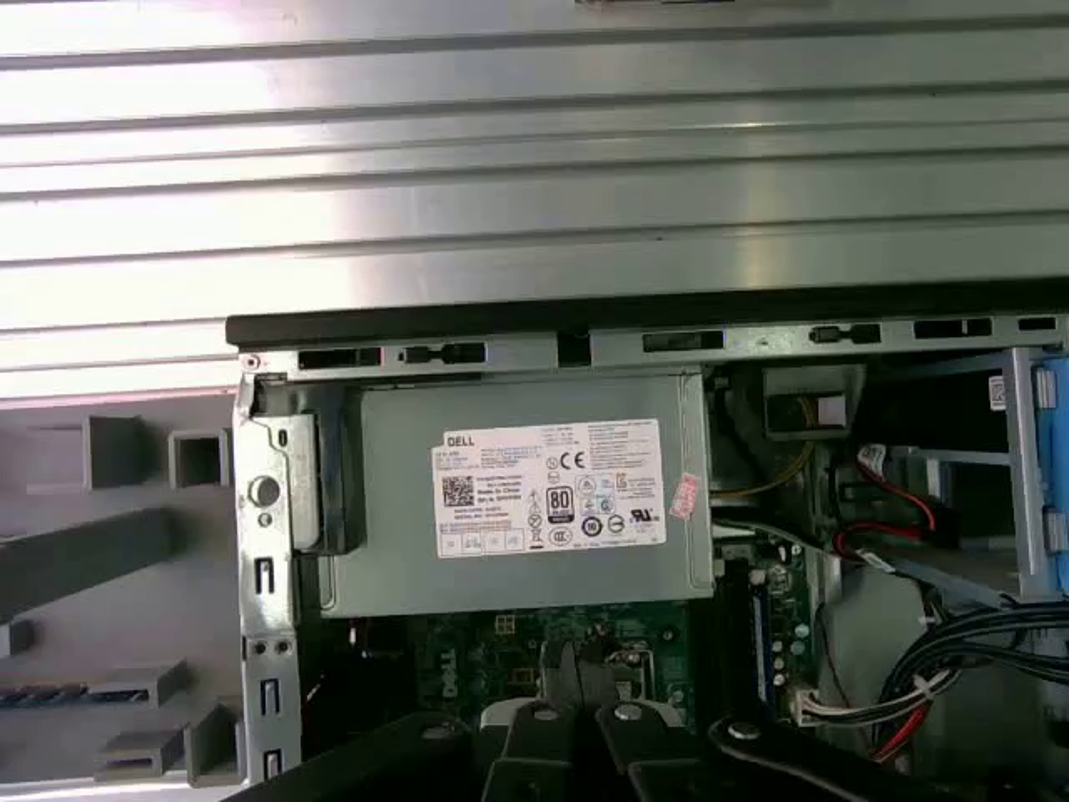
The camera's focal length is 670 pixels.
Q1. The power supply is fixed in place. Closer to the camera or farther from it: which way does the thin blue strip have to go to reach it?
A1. Closer

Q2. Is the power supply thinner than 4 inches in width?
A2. Yep

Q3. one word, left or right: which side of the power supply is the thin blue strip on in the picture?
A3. Left

